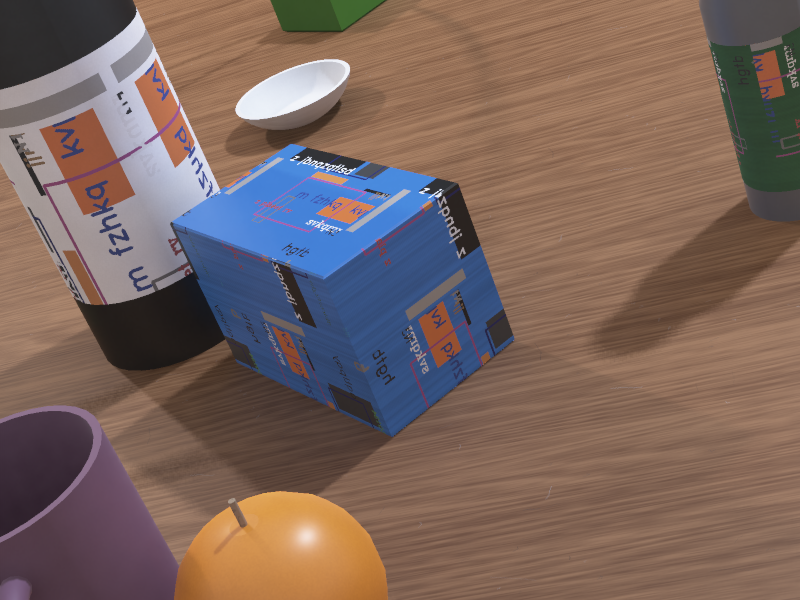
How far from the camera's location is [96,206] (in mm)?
649

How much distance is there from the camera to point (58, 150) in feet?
2.082

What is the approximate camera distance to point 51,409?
497mm

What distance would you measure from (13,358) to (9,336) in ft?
0.094

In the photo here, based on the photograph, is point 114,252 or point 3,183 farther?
point 3,183

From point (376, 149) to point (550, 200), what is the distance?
0.517 ft

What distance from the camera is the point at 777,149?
59.4 centimetres

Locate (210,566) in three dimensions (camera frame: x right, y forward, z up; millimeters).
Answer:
(-59, 443, -83)

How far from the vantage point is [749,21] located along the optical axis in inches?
22.28

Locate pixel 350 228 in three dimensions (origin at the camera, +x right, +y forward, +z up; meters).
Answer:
(-0.020, 0.566, 0.028)

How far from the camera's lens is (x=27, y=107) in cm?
62.5

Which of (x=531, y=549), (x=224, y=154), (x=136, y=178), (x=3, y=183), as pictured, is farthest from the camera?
(x=3, y=183)

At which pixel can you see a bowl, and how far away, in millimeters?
(294, 95), 932 millimeters

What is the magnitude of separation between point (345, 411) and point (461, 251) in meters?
0.085

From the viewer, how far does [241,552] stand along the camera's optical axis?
441 mm

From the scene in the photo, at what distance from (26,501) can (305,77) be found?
18.76 inches

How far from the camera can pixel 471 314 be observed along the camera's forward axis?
0.589 m

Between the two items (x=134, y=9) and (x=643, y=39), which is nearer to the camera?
(x=134, y=9)
